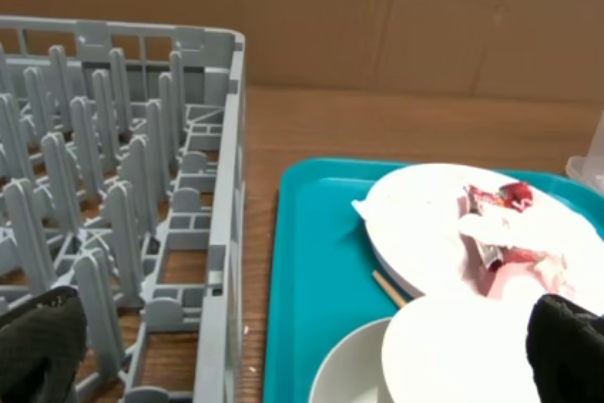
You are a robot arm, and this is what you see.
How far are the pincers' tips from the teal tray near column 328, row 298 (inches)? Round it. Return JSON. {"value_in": 9}
